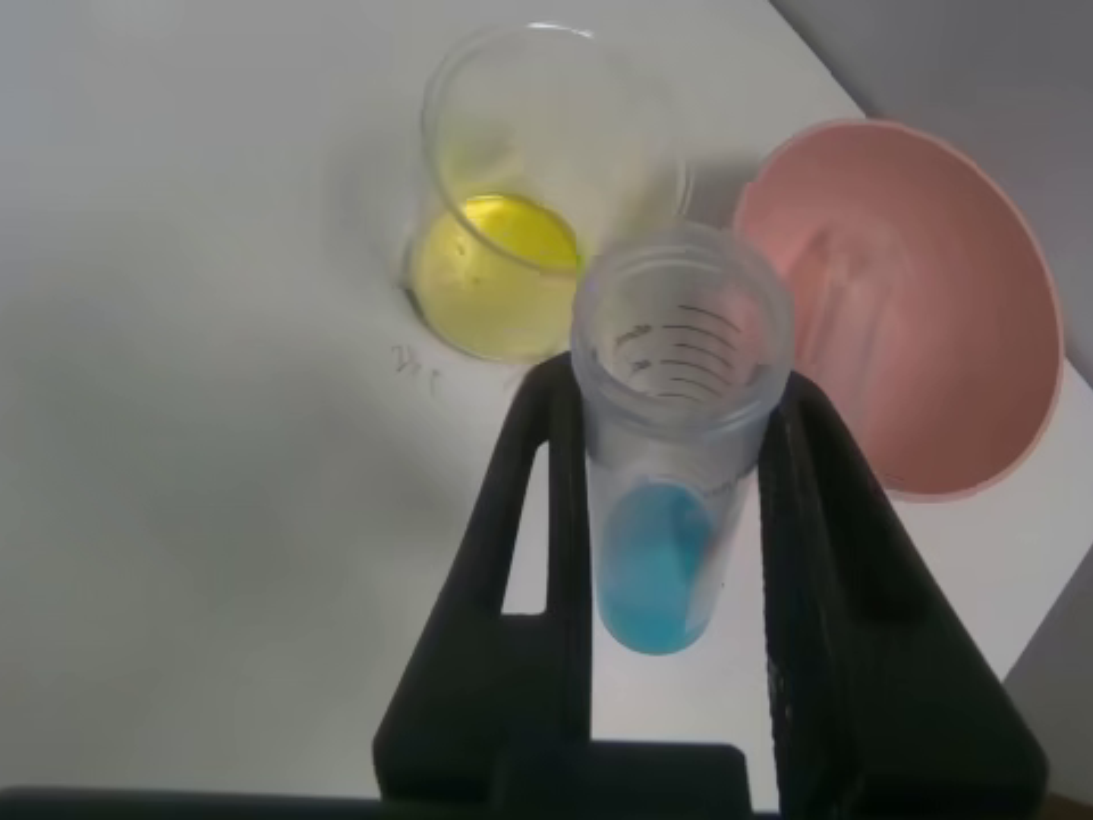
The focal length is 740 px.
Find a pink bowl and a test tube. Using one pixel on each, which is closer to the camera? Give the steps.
Pink bowl: at (948, 402), depth: about 32.3 cm
Test tube: at (661, 458), depth: about 11.1 cm
Compare the depths: 11.1 < 32.3
Answer: test tube
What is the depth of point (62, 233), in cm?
25.9
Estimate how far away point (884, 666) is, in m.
0.074
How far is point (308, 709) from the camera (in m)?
0.255
